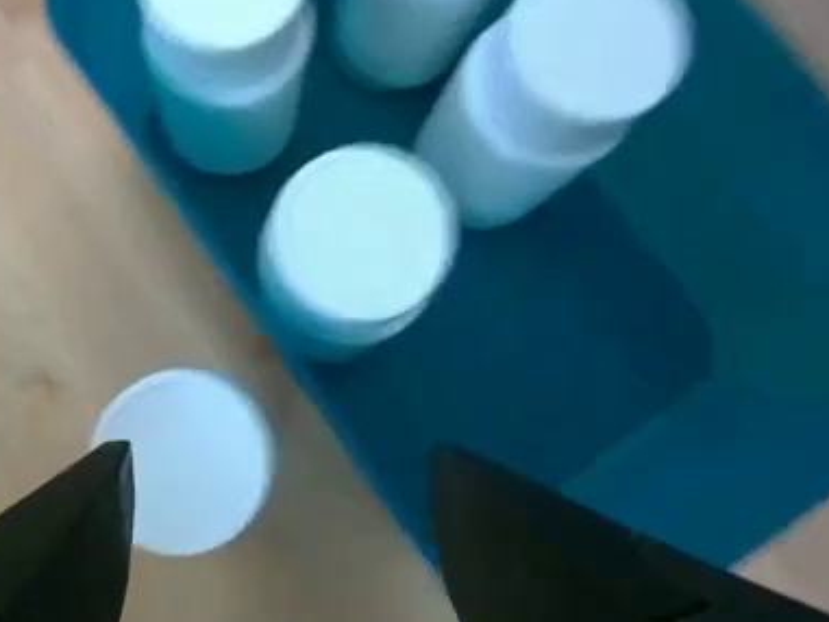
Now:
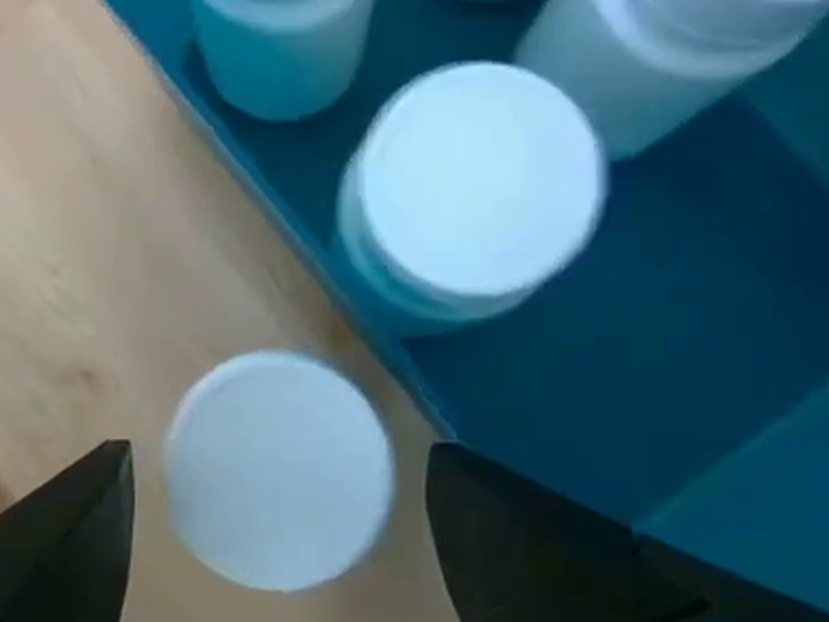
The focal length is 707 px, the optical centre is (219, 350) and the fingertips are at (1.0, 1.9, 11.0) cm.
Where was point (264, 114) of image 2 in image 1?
[210, 168]
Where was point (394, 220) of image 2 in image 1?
[301, 265]
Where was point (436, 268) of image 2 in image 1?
[328, 302]
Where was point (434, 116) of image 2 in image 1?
[328, 187]
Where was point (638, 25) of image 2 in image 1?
[495, 126]
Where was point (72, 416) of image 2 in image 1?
[29, 414]
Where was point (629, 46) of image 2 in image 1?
[489, 141]
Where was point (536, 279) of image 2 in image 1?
[404, 314]
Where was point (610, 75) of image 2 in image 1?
[479, 161]
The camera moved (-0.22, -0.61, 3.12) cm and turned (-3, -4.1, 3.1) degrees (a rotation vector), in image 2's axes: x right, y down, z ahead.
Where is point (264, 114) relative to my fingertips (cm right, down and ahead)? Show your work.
In image 1: (210, 168)
Lens distortion: small
Without the rotation = (210, 168) rotated by (3, 4.1, -3.1) degrees = (250, 127)
Shift in x = 250 - 264 = -14 px
Pixels from centre = 250 - 219 = 31 px
Depth = (focal length * move right - pixels from centre * move ahead) / shift = (707 * (-0.22) - 31 * 3.12) / (-14) = (-155.54 - 96.72) / (-14) = -252.26 / (-14) = 18.0 cm
Right of the camera = (x - centre x) * depth / focal length = (264 - 219) * 18.0 / 707 = 1.1 cm
Down from the camera = (y - centre y) * depth / focal length = (114 - 350) * 18.0 / 707 = -6.0 cm
Offset = (right, down, depth) - fingertips = (1.1, -6.0, 18.0) - (1.0, 1.9, 11.0) = (0.1, -7.9, 7.0) cm
Between the fingers? no
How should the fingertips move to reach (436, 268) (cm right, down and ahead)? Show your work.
In image 1: (328, 302)
Lens distortion: small
Without the rotation = (328, 302) rotated by (3, 4.1, -3.1) degrees = (377, 256)
Shift in x = 377 - 436 = -59 px
Pixels from centre = 377 - 219 = 158 px
Depth = (focal length * move right - pixels from centre * move ahead) / shift = (707 * (-0.22) - 158 * 3.12) / (-59) = (-155.54 - 492.96) / (-59) = -648.5 / (-59) = 11.0 cm
Right of the camera = (x - centre x) * depth / focal length = (436 - 219) * 11.0 / 707 = 3.4 cm
Down from the camera = (y - centre y) * depth / focal length = (268 - 350) * 11.0 / 707 = -1.3 cm
Offset = (right, down, depth) - fingertips = (3.4, -1.3, 11.0) - (1.0, 1.9, 11.0) = (2.4, -3.2, 0.0) cm
Between the fingers? no
